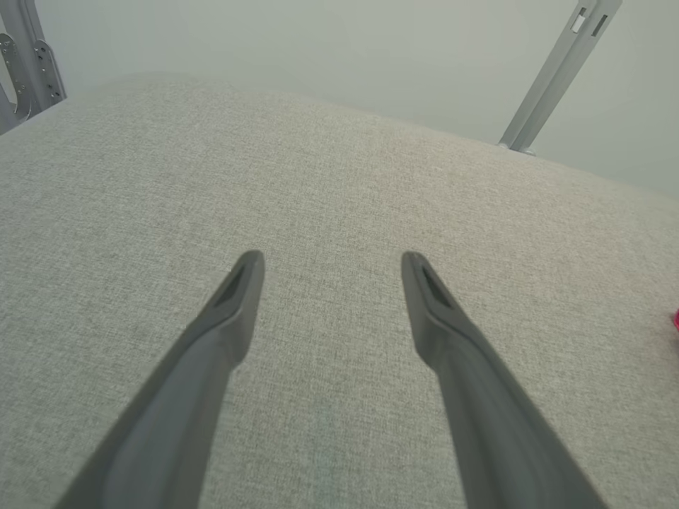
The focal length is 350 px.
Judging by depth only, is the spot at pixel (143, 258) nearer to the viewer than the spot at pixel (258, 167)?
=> Yes.
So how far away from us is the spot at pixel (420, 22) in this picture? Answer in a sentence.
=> From where the picture was taken, the spot at pixel (420, 22) is about 56.9 cm away.
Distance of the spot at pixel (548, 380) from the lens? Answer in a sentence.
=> The depth at the spot at pixel (548, 380) is 18.6 cm.
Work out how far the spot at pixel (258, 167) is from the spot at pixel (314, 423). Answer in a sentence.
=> The direct distance between the spot at pixel (258, 167) and the spot at pixel (314, 423) works out to 18.1 cm.
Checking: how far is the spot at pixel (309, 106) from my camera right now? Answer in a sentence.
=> The spot at pixel (309, 106) sits 35.3 cm from the camera.
